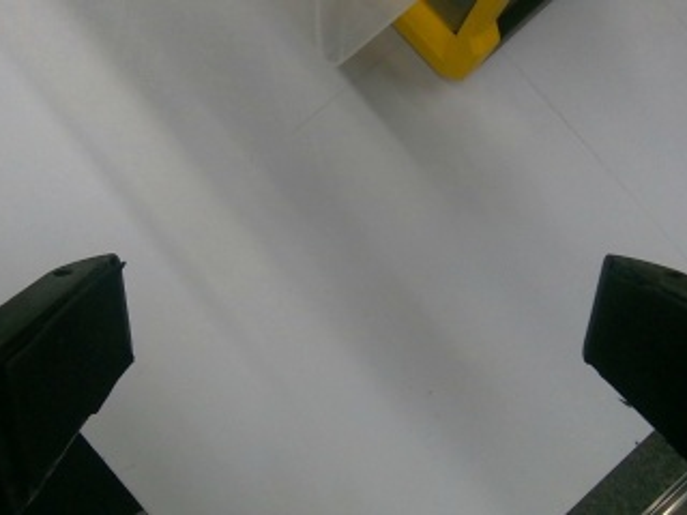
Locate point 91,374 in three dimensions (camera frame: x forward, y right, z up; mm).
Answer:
(75, -42, -19)

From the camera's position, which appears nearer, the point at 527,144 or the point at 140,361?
the point at 140,361

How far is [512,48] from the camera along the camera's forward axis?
11.77 inches

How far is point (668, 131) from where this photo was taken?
30.6 cm

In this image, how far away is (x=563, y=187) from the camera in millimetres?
297

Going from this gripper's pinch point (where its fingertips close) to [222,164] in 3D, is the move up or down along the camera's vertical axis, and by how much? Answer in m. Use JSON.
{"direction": "up", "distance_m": 0.063}

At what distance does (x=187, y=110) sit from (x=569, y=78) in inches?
9.43

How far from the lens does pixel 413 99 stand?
0.956ft

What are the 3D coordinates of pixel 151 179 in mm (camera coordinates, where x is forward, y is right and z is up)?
(274, -116, 47)

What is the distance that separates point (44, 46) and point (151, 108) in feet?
0.25

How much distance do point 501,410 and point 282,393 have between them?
0.434 ft

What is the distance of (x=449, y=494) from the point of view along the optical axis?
0.28 meters

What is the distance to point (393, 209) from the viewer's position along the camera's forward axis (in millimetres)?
287

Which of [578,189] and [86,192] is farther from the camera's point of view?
[578,189]

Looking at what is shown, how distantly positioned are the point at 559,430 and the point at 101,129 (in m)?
0.33

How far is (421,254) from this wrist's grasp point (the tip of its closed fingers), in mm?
180

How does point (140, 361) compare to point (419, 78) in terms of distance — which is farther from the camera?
point (419, 78)

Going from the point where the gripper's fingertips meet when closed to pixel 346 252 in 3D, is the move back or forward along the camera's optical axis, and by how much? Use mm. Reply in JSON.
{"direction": "forward", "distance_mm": 170}

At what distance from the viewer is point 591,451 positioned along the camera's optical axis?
29.1 centimetres

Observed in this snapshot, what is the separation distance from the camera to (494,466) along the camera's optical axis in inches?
11.18

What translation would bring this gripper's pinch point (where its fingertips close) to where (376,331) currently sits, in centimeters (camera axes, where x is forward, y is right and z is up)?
(16.9, 1.7, -3.8)

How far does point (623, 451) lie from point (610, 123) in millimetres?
203

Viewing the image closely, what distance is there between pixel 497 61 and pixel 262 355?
0.23 metres

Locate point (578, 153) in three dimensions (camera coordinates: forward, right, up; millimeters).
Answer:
(299, 146, 65)

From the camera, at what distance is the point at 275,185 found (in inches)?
11.06
